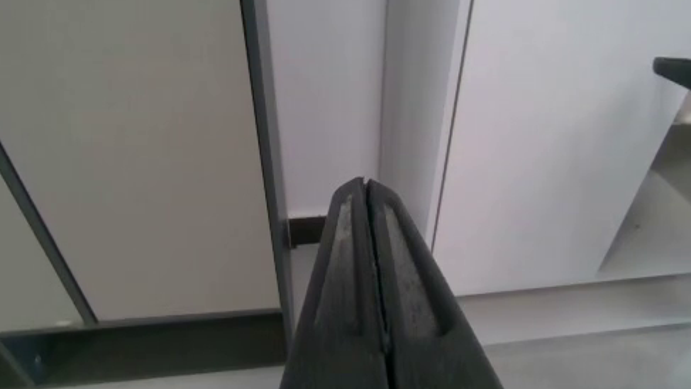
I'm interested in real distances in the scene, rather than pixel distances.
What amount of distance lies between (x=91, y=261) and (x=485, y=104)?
44.2cm

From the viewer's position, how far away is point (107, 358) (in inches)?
24.64

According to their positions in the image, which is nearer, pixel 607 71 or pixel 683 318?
pixel 607 71

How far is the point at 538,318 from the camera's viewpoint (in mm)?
736

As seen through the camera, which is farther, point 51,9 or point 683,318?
point 683,318

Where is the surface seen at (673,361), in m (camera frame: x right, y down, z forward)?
(0.495, 0.253, 0.702)

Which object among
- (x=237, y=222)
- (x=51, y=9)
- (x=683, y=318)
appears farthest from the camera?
(x=683, y=318)

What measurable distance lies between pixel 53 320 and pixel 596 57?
2.134 ft

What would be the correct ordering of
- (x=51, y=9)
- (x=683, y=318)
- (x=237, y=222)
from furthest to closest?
(x=683, y=318) > (x=237, y=222) > (x=51, y=9)

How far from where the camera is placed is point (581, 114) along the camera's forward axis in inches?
19.03

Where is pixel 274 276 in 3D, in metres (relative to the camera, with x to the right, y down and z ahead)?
(-0.085, 0.098, 0.551)

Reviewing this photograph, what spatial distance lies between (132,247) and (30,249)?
102mm

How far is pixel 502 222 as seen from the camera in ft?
1.843

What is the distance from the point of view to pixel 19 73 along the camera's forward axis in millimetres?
364

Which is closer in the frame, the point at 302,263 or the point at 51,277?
the point at 51,277

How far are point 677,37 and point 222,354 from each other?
642 mm

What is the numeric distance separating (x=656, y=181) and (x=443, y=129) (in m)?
0.543

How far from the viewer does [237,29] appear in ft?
1.234

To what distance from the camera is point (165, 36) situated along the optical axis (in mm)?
368

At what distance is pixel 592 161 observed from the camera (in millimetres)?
525

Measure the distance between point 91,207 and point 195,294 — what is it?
160 mm

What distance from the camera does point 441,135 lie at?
47.2 centimetres

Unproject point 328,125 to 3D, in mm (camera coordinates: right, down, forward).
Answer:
(-27, -109, 746)
